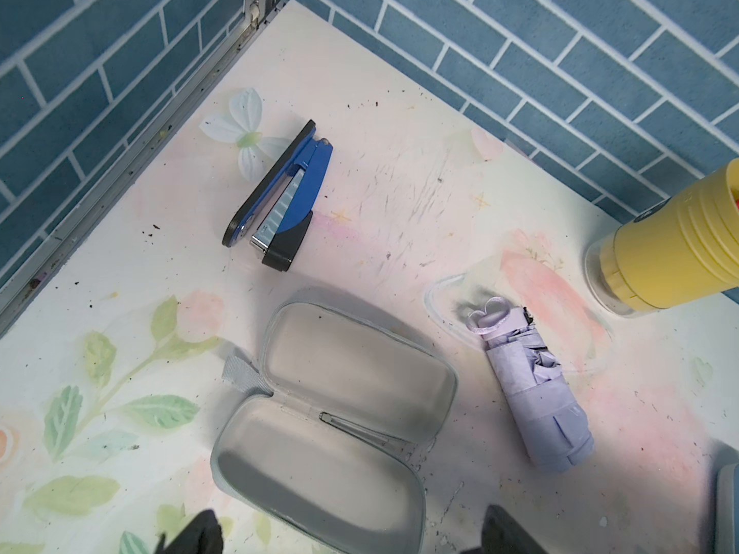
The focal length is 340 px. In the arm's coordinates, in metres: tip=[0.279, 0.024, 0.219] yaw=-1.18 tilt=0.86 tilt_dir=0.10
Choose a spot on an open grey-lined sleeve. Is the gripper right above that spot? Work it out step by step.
Open grey-lined sleeve: at (333, 428)
Spot straight below the gripper: (270, 469)
Offset right in the image ≈ 0.052 m
Offset up in the image ≈ 0.030 m
Image right, in the arm's axes = (cos(yaw), sin(yaw)) = (cos(-1.18), sin(-1.18)) = (0.381, -0.925)
Image up, in the arm's axes = (-sin(yaw), cos(yaw)) = (0.925, 0.381)
Move = offset right · image right + offset up · image up = 0.052 · (0.381, -0.925) + 0.030 · (0.925, 0.381) = (0.048, -0.037) m
Goal = tip + move = (0.279, 0.024) + (0.048, -0.037) = (0.327, -0.013) m
Distance to move = √(0.048² + (-0.037)²) = 0.061 m
Lined up (within 0.02 m)? 0.061 ≥ 0.02, so no
